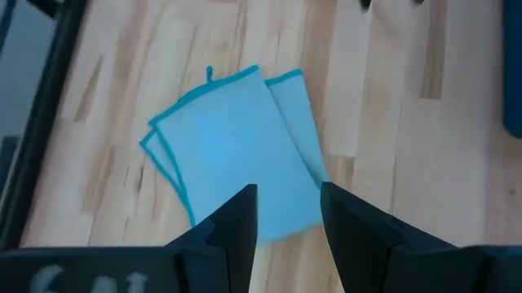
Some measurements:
If the hand keeps moving straight where it points, how far until the fingertips are level with the light blue towel at (220, 134), in centimetres? Just the number. Answer: 22
Which way, and how far, should the hand shift sideways to be centered on the light blue towel at (220, 134), in centimetres? Answer: 6 to the left
